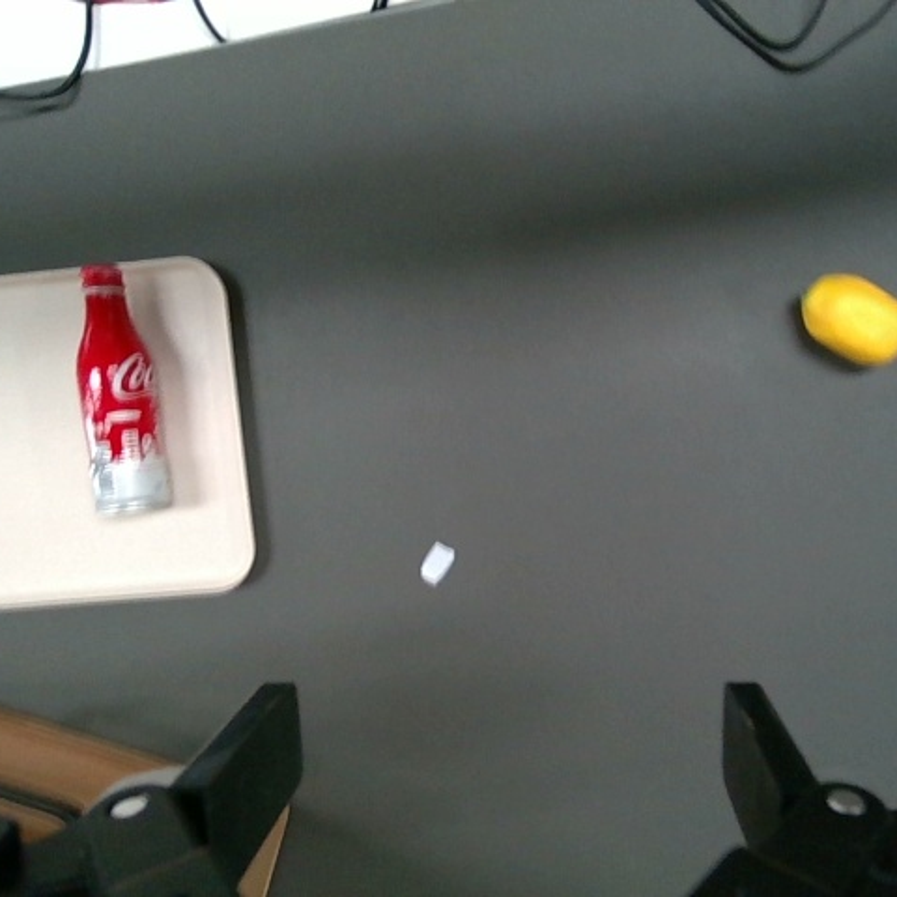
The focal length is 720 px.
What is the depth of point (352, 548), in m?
0.580
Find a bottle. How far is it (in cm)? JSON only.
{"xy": [114, 365], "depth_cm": 54.5}
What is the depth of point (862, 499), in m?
0.564
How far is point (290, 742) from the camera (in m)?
0.138
